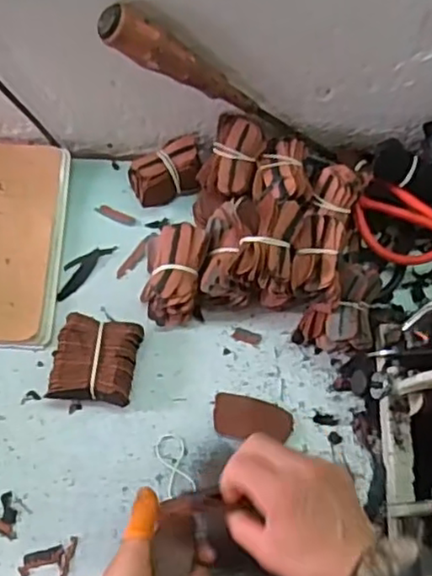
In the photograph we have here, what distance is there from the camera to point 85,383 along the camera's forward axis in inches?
21.84

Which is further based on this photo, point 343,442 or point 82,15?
point 343,442

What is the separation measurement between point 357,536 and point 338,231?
10.50 inches

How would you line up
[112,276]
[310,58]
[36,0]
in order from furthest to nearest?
1. [112,276]
2. [310,58]
3. [36,0]

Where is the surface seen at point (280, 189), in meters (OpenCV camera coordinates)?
(0.058, -0.089, 0.615)

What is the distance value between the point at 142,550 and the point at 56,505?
0.107 m

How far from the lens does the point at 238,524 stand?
45.8cm

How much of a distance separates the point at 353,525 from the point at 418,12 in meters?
0.382

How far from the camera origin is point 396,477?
1.846ft

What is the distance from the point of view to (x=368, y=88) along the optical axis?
0.609 meters

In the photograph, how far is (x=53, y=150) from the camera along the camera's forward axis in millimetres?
662

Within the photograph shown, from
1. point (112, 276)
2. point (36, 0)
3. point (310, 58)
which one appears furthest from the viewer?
point (112, 276)

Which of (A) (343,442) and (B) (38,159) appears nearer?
(A) (343,442)

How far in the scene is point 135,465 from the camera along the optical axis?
559 mm

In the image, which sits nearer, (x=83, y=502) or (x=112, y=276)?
(x=83, y=502)

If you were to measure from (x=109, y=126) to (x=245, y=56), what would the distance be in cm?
15.5

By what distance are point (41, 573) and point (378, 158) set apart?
48.0cm

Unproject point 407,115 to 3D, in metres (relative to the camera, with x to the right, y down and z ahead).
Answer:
(0.178, -0.159, 0.644)

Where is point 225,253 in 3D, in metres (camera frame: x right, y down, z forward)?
(0.008, -0.030, 0.603)

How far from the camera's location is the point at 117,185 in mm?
668

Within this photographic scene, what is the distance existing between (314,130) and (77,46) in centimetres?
24.1

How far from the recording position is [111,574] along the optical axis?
17.88 inches

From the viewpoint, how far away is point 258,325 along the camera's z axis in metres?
0.625
